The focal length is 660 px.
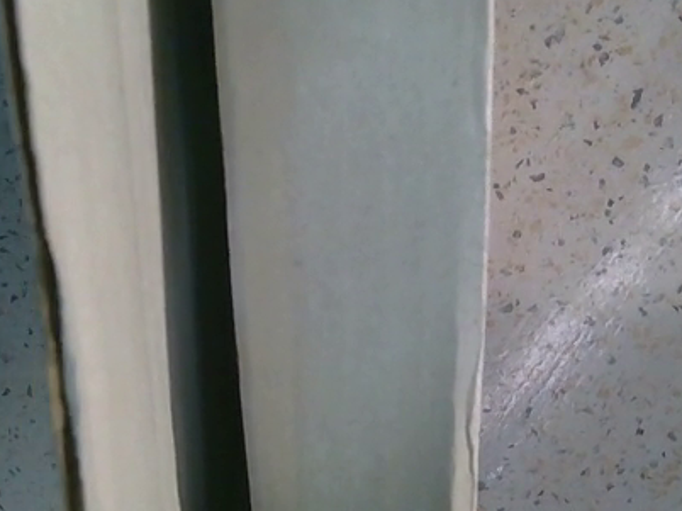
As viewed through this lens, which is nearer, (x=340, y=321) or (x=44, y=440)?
(x=340, y=321)

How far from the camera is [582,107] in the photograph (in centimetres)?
19.0

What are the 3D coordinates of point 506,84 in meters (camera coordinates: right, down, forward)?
(0.046, -0.047, 0.189)

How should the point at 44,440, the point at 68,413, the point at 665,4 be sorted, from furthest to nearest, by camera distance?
the point at 44,440
the point at 665,4
the point at 68,413

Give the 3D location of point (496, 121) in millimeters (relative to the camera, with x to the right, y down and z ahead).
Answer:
(44, -37, 191)

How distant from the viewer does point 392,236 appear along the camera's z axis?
6.3 centimetres

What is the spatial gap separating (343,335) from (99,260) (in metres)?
0.02

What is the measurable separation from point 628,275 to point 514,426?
5.7 cm

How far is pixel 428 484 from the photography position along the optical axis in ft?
0.21

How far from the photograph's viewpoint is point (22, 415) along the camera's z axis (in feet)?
0.67

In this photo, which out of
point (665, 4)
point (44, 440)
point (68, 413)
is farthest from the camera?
point (44, 440)

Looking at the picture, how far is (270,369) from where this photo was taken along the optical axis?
0.215ft

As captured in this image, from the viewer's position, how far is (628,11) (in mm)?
186

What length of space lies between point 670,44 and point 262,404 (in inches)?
6.78

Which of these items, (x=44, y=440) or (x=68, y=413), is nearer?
(x=68, y=413)

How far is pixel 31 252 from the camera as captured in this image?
19.7 centimetres

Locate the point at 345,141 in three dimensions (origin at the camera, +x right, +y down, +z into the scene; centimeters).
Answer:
(0.0, -1.0, 6.2)

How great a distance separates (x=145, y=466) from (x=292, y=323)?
0.02 m

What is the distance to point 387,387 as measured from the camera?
0.07 metres

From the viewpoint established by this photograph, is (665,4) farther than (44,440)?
No

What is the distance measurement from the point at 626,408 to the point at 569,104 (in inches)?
3.68

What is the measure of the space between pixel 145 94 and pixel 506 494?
0.19 metres

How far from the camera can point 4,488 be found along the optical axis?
0.21 metres
